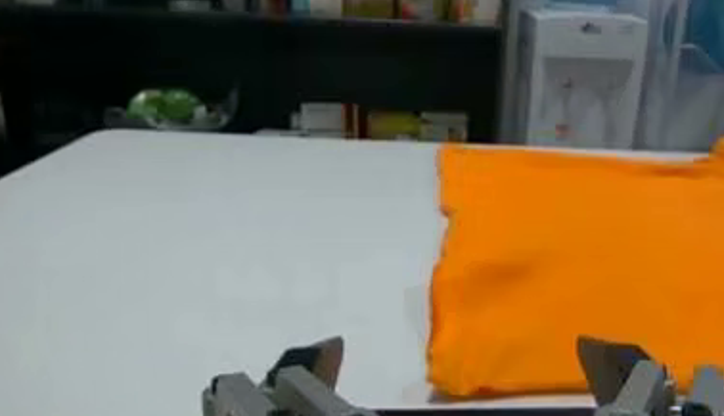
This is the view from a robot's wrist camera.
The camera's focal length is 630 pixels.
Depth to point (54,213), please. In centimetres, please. 56.9 centimetres.
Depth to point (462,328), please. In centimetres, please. About 37.2 centimetres.
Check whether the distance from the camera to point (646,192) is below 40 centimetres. no
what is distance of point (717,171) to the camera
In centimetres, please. It's 64.0 centimetres away.
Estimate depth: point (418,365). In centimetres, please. That's 35.6 centimetres.
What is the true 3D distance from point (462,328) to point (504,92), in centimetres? Straight line: 163.9 centimetres.
